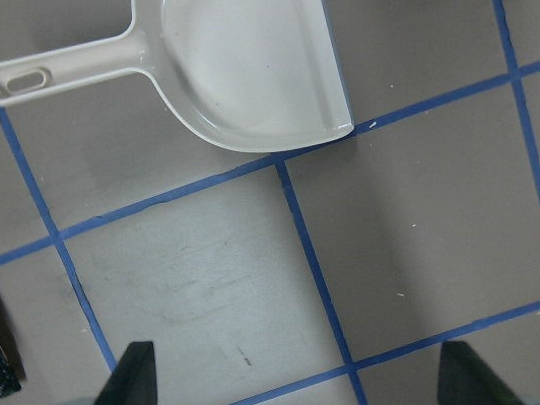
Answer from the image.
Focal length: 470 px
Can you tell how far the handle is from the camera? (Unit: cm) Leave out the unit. 38.9
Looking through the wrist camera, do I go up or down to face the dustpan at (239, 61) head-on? up
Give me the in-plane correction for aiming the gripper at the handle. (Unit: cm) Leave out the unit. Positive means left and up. [+21.1, +11.3]
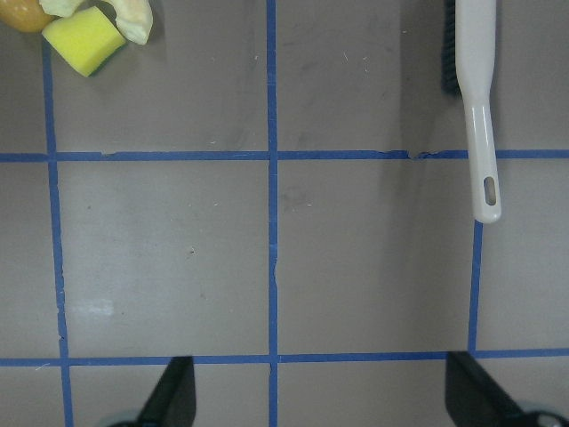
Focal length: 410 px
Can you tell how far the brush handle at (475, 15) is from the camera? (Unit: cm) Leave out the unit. 40.0
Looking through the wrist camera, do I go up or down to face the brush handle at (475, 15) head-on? up
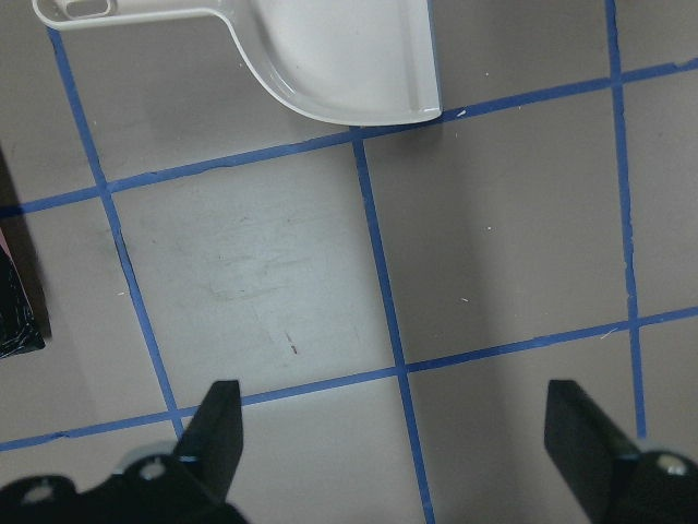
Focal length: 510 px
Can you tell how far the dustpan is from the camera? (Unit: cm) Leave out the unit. 44.3
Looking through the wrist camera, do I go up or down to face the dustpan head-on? up
